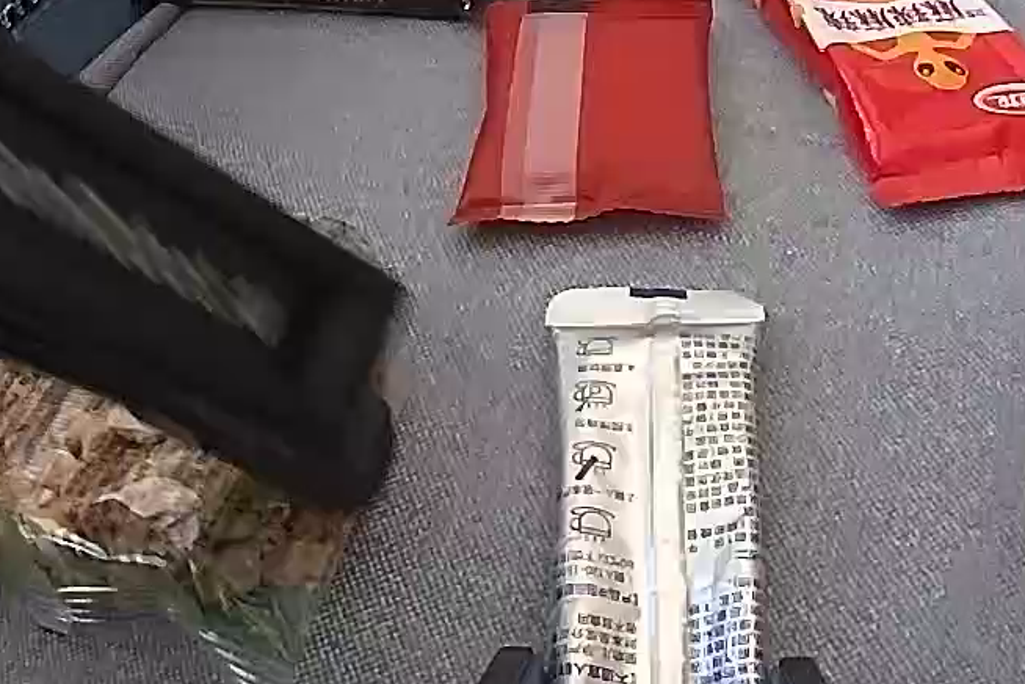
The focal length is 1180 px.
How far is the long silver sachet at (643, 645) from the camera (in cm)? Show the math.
True span: about 2.8 cm
Opposite edges: (551, 643), (763, 648)
Span in the image = sqrt((763 - 551)^2 + (648 - 643)^2) = 212 px
Depth = focal length * true span / span in the image = 1180 * 2.8 / 212 = 15.6 cm
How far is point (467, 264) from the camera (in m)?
0.236
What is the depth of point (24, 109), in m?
0.080
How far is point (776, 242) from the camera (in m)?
0.236
